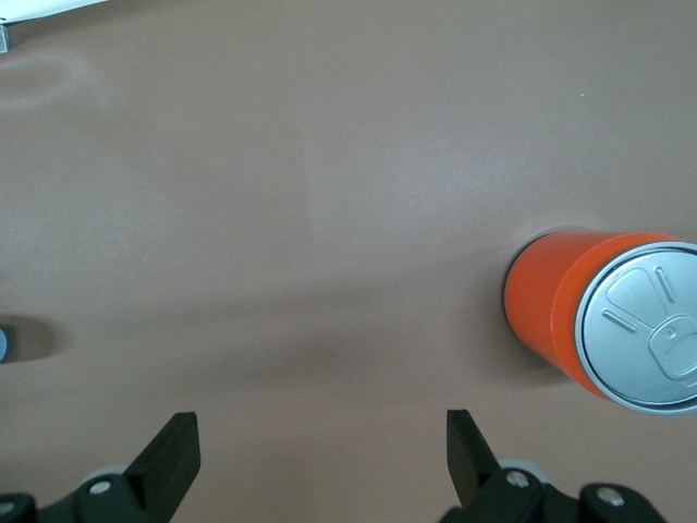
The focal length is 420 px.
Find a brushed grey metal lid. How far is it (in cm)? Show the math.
Position in the image: (637, 307)
Opposite edges: (636, 247), (636, 409)
Size in the image = 409 − 247 = 162 px
Real size ≈ 15.7 cm
Distance = focal length × real size ÷ size in the image = 420 × 15.7 ÷ 162 = 40.7 cm
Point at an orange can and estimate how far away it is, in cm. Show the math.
Position in the image: (601, 302)
Opposite edges: (600, 231), (600, 396)
Size in the image = 396 − 231 = 165 px
Real size ≈ 16.9 cm
Distance = focal length × real size ÷ size in the image = 420 × 16.9 ÷ 165 = 43.0 cm
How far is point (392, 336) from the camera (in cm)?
61.8
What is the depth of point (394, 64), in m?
0.579
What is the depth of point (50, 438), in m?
0.674
